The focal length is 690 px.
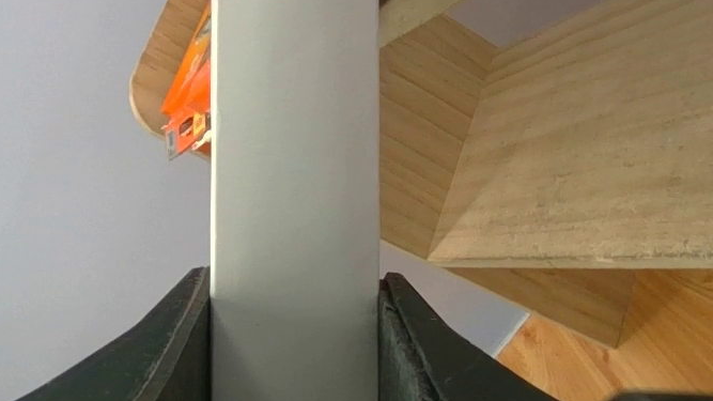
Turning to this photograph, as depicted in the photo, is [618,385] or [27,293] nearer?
[618,385]

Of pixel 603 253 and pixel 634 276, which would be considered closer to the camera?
pixel 603 253

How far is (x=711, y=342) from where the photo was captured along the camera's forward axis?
1.870ft

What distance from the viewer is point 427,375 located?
0.282 feet

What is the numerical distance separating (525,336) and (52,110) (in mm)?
534

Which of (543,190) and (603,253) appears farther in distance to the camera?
(543,190)

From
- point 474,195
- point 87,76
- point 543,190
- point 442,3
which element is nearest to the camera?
point 442,3

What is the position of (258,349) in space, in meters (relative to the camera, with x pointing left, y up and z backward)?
(0.018, -0.026, -0.120)

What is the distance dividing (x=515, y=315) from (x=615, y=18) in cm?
38.7

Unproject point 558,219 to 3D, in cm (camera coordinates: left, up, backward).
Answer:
(-12.5, -1.2, -44.6)

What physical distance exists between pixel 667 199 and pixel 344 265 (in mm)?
305

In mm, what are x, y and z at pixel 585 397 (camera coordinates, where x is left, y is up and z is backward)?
(-207, -180, -650)

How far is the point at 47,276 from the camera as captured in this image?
707 mm

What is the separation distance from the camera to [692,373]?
57.2 centimetres

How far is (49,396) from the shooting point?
7.9cm

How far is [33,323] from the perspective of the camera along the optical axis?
28.74 inches

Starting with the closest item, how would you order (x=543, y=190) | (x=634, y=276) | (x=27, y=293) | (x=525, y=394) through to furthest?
1. (x=525, y=394)
2. (x=543, y=190)
3. (x=634, y=276)
4. (x=27, y=293)

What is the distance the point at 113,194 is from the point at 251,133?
602mm

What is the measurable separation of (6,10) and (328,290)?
577 millimetres

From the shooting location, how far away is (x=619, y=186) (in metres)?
0.414

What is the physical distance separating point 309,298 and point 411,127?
45.2cm

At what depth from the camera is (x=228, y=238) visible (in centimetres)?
12.1

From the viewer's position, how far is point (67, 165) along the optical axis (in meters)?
0.656
